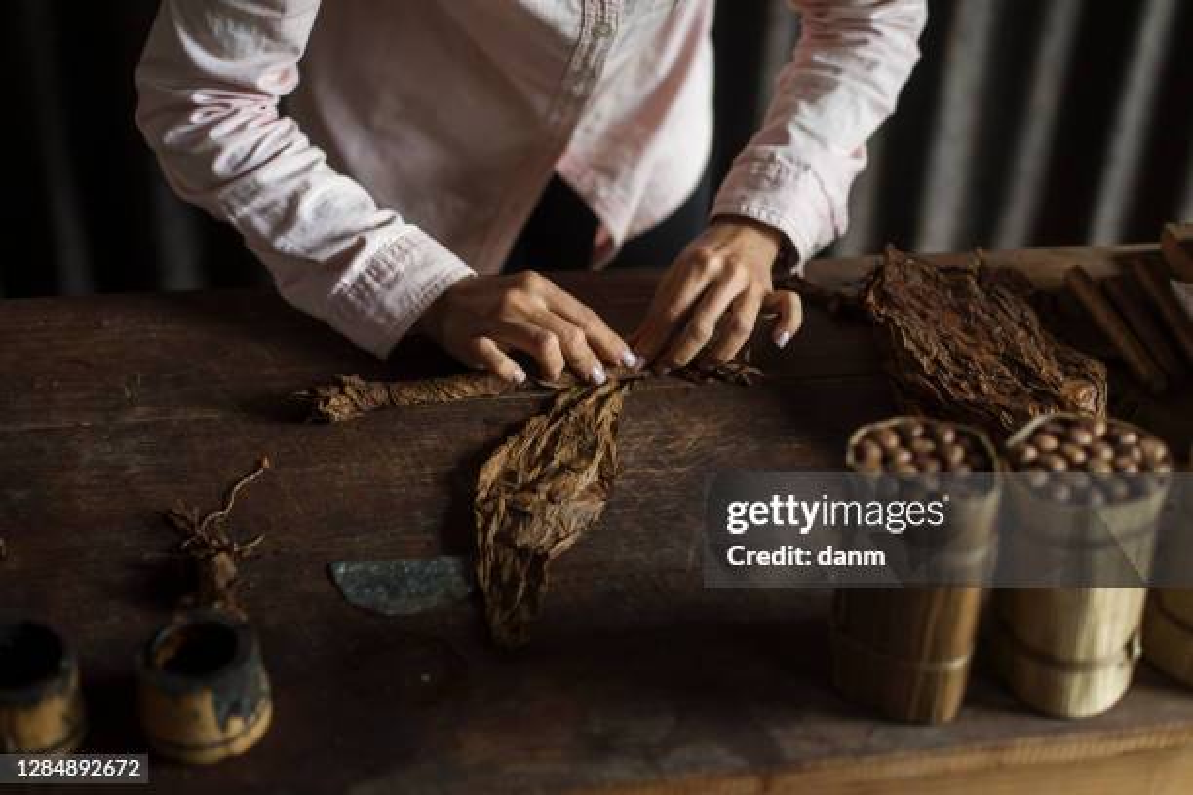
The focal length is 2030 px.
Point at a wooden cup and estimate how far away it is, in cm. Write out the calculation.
Pixel: (203, 688)
Opposite edges: (201, 762), (207, 610)
Span in the image = sqrt((207 - 201)^2 + (762 - 610)^2) = 152 px
Actual span ≈ 9.7 cm
Depth = focal length * actual span / span in the image = 2030 * 9.7 / 152 = 129.5 cm
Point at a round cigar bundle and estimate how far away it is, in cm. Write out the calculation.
Pixel: (917, 620)
Opposite edges: (897, 718), (936, 421)
Span in the image = sqrt((936 - 897)^2 + (718 - 421)^2) = 300 px
Actual span ≈ 19.7 cm
Depth = focal length * actual span / span in the image = 2030 * 19.7 / 300 = 133.3 cm
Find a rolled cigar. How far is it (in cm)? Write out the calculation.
Pixel: (1116, 330)
Opposite edges: (1069, 269), (1162, 390)
Span in the image = sqrt((1162 - 1069)^2 + (390 - 269)^2) = 153 px
Actual span ≈ 13.1 cm
Depth = focal length * actual span / span in the image = 2030 * 13.1 / 153 = 173.8 cm
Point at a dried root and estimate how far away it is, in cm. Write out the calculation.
Pixel: (215, 548)
Opposite edges: (207, 606), (262, 458)
Span in the image = sqrt((262 - 207)^2 + (606 - 458)^2) = 158 px
Actual span ≈ 11.4 cm
Depth = focal length * actual span / span in the image = 2030 * 11.4 / 158 = 146.5 cm
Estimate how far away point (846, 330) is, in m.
1.800
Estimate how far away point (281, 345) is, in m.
1.753
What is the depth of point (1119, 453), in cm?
134.9
